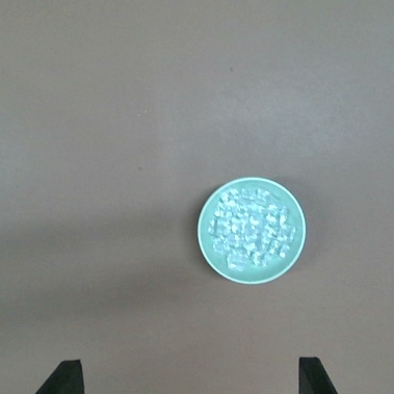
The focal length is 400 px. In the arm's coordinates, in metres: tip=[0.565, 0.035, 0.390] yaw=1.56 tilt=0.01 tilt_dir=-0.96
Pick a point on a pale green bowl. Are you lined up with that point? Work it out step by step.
Pale green bowl: at (252, 230)
Going straight down, the gripper lands at: (210, 232)
Error right in the picture ≈ 0.055 m
Error up in the picture ≈ 0.002 m
Picture right, in the arm's axes = (cos(yaw), sin(yaw)) = (cos(1.56), sin(1.56)) = (0.011, 1.000)
Picture up, in the arm's axes = (-sin(yaw), cos(yaw)) = (-1.000, 0.011)
Move = error right · picture right + error up · picture up = 0.055 · (0.011, 1.000) + 0.002 · (-1.000, 0.011) = (-0.001, 0.055) m
Goal = tip + move = (0.565, 0.035) + (-0.001, 0.055) = (0.564, 0.090) m
Length of the move = √((-0.001)² + 0.055²) = 0.055 m
Lined up (within 0.02 m)? 0.055 ≥ 0.02, so no
